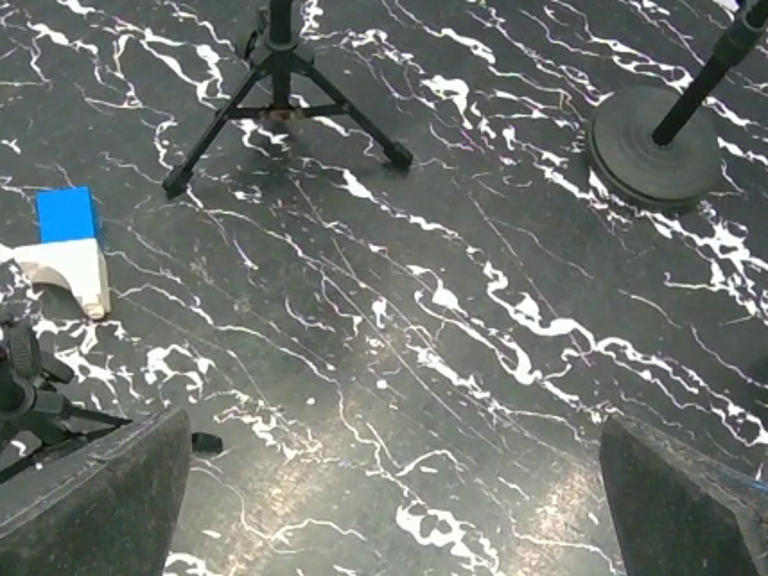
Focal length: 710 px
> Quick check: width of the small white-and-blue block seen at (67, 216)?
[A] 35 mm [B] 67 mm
A
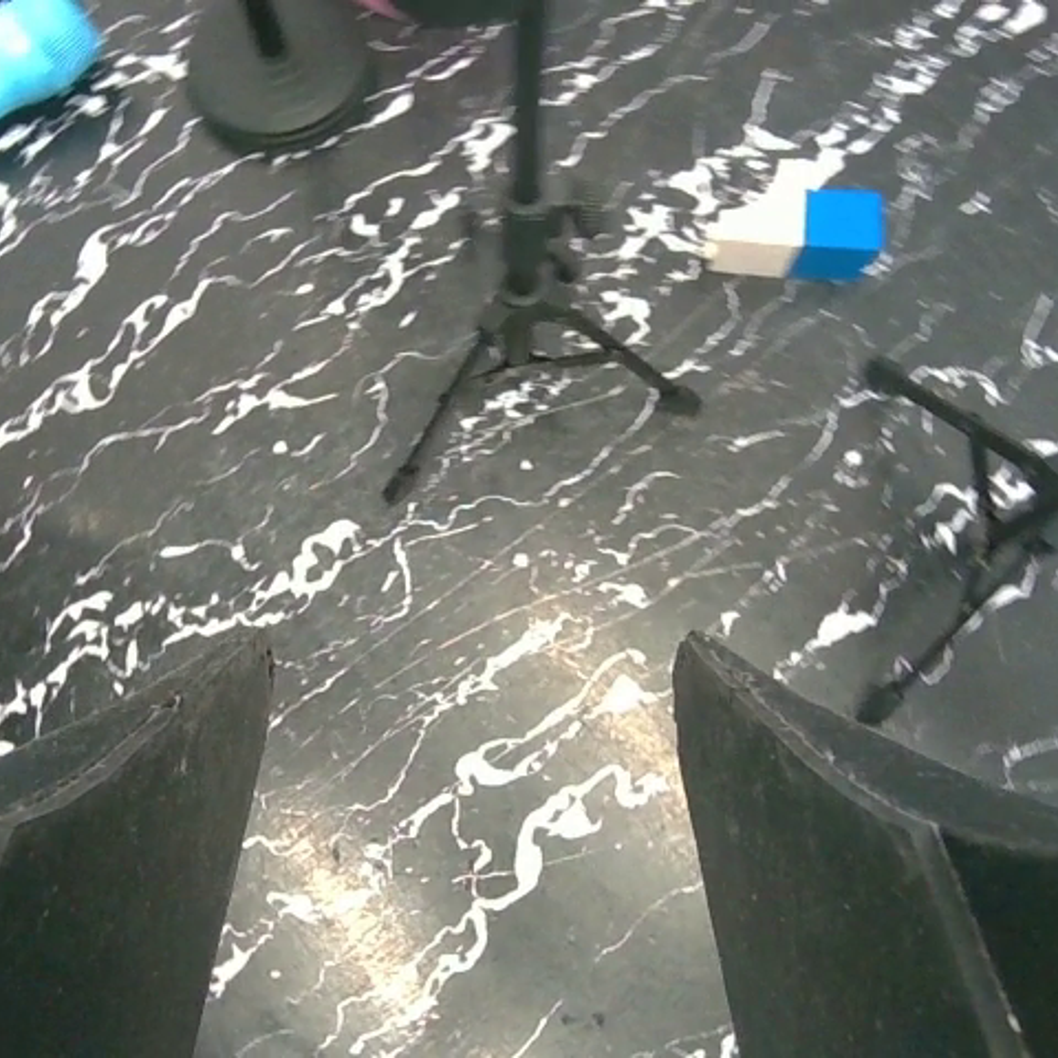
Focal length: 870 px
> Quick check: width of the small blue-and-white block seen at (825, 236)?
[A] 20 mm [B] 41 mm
B
